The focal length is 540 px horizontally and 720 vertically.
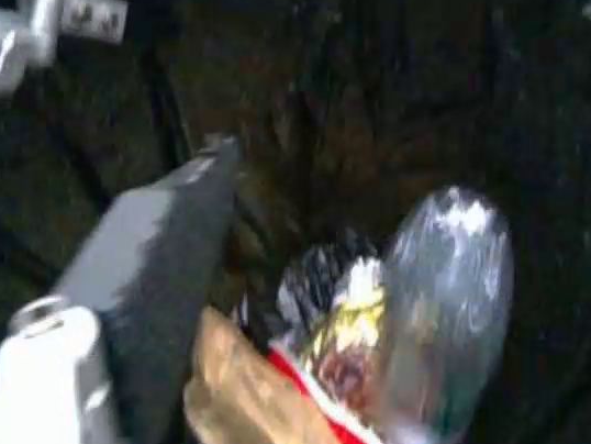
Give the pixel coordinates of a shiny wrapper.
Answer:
(347, 319)

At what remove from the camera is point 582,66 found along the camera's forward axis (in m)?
0.186

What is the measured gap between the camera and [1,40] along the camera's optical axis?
0.156 metres

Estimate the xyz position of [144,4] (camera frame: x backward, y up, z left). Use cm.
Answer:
(-21.3, 6.3, 5.7)

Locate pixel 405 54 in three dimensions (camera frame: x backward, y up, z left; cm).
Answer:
(-24.9, 6.1, -5.3)

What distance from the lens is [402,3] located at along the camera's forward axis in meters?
0.234

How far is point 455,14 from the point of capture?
0.740 ft

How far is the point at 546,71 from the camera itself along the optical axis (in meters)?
0.205

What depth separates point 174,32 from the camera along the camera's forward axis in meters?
0.227

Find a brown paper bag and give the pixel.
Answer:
(265, 423)

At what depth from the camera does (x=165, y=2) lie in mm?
217

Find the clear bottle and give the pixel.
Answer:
(446, 313)

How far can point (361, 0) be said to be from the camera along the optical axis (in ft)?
0.782
